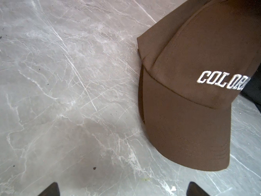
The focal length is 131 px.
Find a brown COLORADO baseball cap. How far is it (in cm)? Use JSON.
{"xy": [194, 91], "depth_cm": 17.9}
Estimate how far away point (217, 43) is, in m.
0.16
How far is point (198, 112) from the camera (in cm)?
18.5
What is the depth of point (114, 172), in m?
0.18
